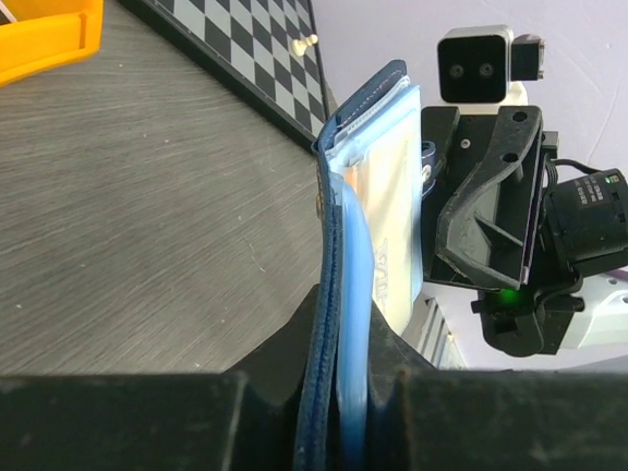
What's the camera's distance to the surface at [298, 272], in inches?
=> 19.1 in.
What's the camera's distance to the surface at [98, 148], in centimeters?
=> 32.5 cm.
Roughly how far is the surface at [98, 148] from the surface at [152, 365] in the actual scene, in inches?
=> 5.8 in.
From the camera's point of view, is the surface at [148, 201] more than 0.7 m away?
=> No.
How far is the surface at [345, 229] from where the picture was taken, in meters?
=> 0.111 m.
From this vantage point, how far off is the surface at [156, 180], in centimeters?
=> 36.1 cm.
